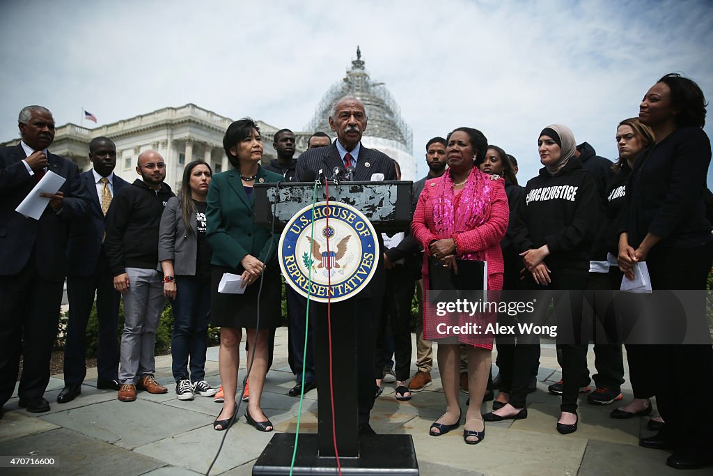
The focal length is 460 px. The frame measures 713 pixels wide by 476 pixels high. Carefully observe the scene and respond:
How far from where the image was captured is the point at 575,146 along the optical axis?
3455mm

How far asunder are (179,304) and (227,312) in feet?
3.70

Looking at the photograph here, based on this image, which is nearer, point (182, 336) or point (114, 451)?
point (114, 451)

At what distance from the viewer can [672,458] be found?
7.91ft

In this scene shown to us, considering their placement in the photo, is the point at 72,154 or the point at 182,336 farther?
the point at 72,154

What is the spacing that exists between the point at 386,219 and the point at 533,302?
2070mm

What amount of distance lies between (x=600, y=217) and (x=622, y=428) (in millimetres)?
1432

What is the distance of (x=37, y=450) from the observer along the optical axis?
258cm

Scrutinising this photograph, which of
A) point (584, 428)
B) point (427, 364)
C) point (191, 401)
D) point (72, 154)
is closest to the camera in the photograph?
point (584, 428)

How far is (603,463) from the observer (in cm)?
244

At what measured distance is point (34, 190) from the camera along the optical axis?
3.32 meters

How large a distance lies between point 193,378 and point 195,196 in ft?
5.30

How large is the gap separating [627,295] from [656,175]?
0.81m

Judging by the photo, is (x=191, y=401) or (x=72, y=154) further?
(x=72, y=154)

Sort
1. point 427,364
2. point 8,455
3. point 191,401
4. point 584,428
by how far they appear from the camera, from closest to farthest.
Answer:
point 8,455, point 584,428, point 191,401, point 427,364

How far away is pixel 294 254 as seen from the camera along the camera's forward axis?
2.05 metres

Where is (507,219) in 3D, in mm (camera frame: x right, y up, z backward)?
(997, 119, -3031)

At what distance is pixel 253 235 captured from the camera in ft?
10.2

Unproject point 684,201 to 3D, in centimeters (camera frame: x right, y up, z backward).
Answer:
(182, 20, -255)

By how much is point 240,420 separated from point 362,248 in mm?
1840

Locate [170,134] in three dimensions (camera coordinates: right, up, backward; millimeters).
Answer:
(-19958, 11083, -49500)

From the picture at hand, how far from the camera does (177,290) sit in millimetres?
3984

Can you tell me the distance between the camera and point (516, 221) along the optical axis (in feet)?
11.9
